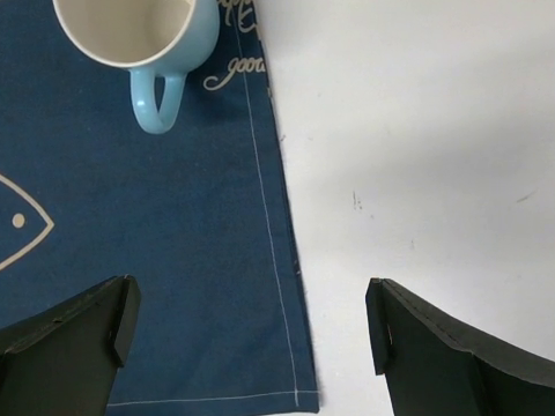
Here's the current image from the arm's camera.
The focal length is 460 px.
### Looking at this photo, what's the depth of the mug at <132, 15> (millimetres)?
319 millimetres

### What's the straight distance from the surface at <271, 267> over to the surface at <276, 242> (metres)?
0.021 metres

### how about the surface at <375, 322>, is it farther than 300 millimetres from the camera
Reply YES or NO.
NO

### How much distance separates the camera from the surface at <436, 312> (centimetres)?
11.1 centimetres

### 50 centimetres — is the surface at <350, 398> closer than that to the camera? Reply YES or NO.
YES

